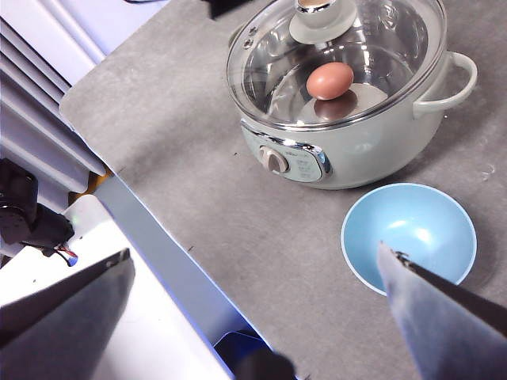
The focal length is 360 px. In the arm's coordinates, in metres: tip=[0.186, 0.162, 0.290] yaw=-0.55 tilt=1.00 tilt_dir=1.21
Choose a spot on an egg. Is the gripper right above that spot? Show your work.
Egg: pixel (331, 80)
Spot straight below the gripper: (336, 369)
Gap right in the picture ≈ 0.038 m
Gap up in the picture ≈ 0.290 m
Picture right, in the arm's axes = (cos(yaw), sin(yaw)) = (cos(-0.55), sin(-0.55)) = (0.853, -0.523)
Picture up, in the arm's axes = (-sin(yaw), cos(yaw)) = (0.523, 0.853)
Move = gap right · picture right + gap up · picture up = 0.038 · (0.853, -0.523) + 0.290 · (0.523, 0.853) = (0.184, 0.227) m
New position = tip + move = (0.186, 0.162) + (0.184, 0.227) = (0.370, 0.389) m
Distance to move = √(0.184² + 0.227²) = 0.292 m
Lined up (within 0.02 m)? 0.292 ≥ 0.02, so no
